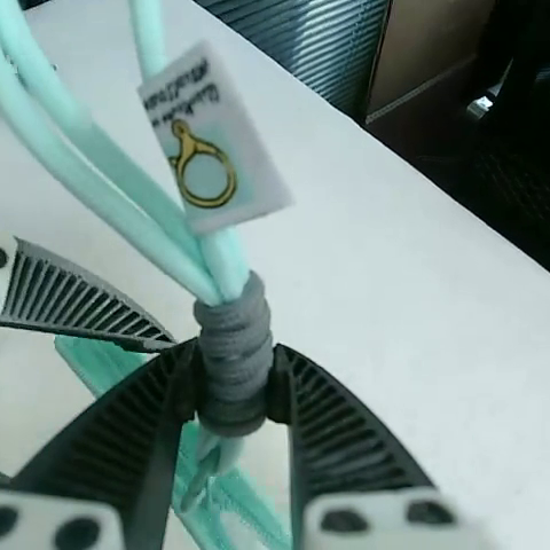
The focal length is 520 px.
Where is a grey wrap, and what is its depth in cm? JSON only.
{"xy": [236, 344], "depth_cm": 11.8}
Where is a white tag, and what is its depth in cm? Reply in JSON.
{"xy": [229, 180], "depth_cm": 9.5}
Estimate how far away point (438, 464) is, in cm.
38.6
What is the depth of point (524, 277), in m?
0.48
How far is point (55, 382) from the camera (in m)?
0.38
